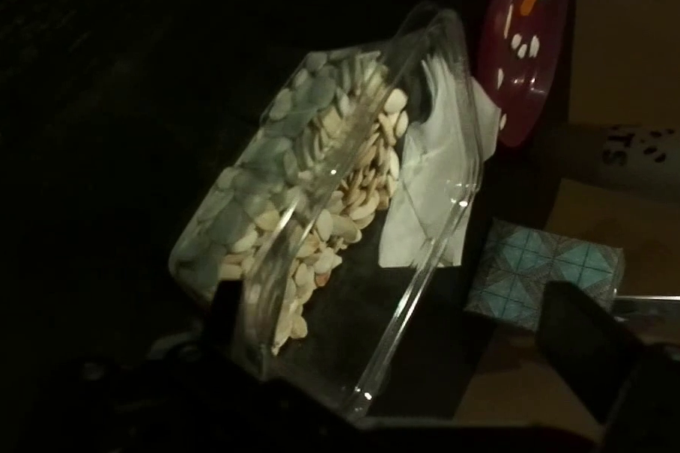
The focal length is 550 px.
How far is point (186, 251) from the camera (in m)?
0.224
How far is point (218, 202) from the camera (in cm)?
23.1
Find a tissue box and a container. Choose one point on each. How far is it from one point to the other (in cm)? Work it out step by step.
Tissue box: at (533, 257), depth ~ 56.5 cm
Container: at (347, 90), depth ~ 24.6 cm
Gap across the image ~ 24.2 cm
Depth gap = 56.5 - 24.6 = 31.9 cm
Total distance = sqrt(gap across the image**2 + depth gap**2) = sqrt(24.2**2 + 31.9**2) = 40.0 cm
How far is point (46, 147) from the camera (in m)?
0.175
